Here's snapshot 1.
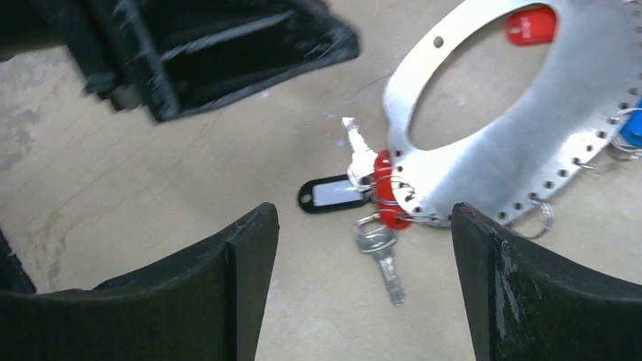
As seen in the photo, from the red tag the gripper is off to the left.
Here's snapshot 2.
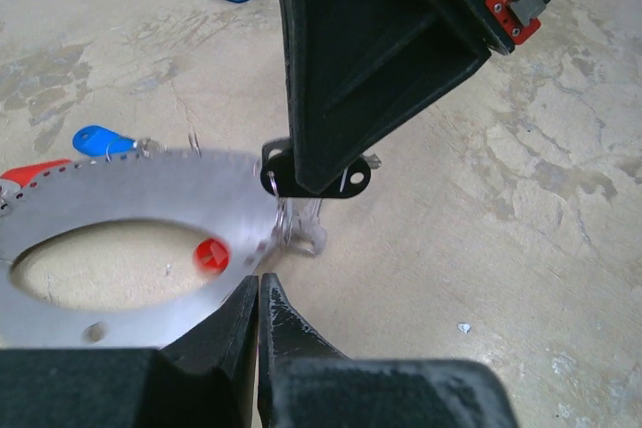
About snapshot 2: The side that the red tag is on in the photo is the left.
